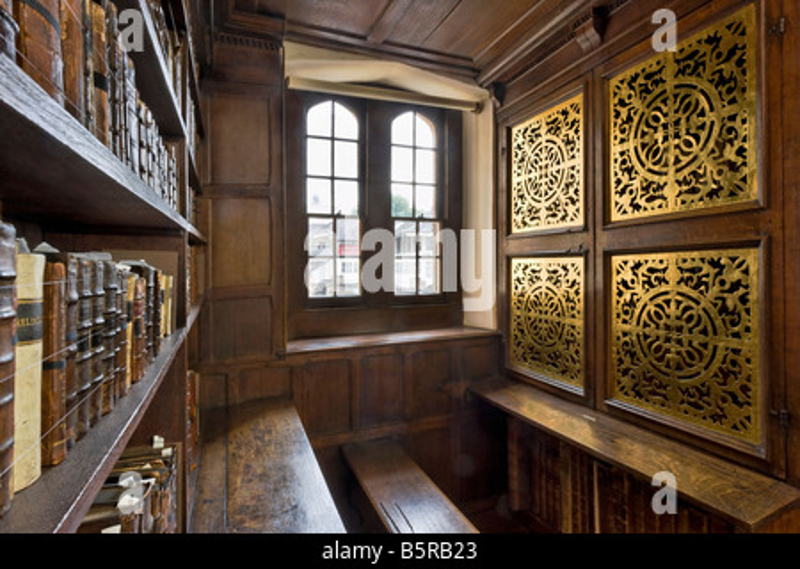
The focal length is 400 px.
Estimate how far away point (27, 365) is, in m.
0.454
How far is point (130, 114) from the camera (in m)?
0.827
